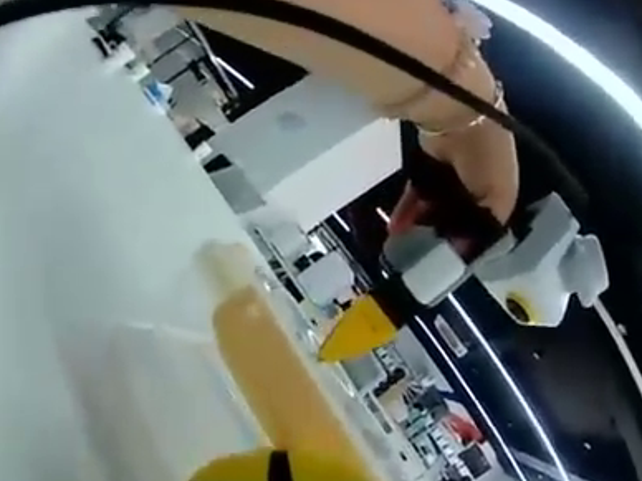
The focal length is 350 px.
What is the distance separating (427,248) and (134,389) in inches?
7.01

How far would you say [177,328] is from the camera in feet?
0.876

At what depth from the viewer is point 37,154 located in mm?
205

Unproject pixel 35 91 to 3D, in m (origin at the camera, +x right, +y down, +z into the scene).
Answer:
(-0.301, -0.185, 0.262)

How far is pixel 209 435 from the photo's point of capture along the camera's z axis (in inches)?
7.61

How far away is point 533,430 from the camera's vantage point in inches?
153.34

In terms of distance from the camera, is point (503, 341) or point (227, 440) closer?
point (227, 440)

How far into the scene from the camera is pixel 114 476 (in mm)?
100

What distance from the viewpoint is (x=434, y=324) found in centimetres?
556.5

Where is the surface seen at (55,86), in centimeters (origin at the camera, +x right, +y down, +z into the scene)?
(-34.1, -22.9, 33.5)

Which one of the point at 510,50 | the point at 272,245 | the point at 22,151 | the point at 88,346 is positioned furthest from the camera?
the point at 272,245

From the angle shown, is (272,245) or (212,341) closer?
(212,341)

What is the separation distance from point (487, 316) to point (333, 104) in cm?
316.1

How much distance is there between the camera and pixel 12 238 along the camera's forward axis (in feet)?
0.432

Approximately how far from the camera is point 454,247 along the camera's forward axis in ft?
0.591

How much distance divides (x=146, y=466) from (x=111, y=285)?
5.27 inches

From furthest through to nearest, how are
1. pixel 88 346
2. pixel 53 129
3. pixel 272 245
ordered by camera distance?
pixel 272 245 > pixel 53 129 > pixel 88 346

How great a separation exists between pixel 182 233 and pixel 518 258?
444 millimetres

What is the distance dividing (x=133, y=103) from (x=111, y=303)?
37.81 inches

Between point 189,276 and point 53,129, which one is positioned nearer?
point 53,129

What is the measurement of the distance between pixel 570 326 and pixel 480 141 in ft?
12.030

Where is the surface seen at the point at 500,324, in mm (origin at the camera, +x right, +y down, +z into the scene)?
(2311, 972, 3926)

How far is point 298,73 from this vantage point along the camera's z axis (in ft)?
12.813
